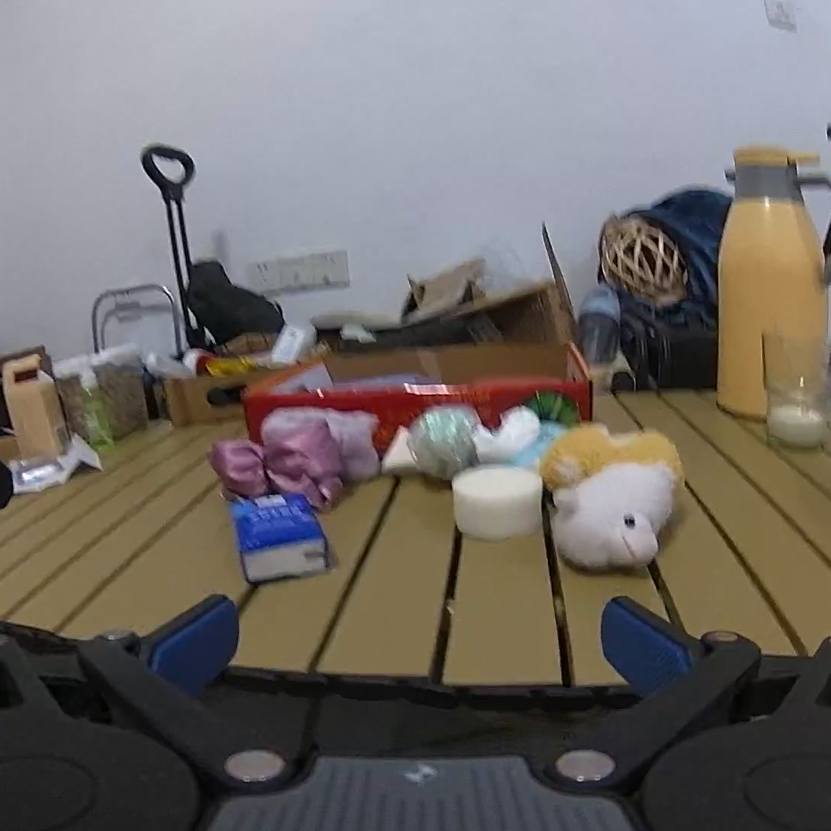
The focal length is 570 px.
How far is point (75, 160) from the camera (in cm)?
119.3
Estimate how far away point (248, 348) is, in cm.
97.7
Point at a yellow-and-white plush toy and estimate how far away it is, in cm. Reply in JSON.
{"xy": [613, 501], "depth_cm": 30.4}
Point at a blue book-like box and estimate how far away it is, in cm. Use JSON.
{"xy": [279, 536], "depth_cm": 33.0}
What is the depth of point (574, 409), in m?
0.47
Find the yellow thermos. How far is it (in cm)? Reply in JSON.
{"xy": [773, 277], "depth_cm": 49.0}
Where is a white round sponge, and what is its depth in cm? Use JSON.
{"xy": [496, 501], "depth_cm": 35.2}
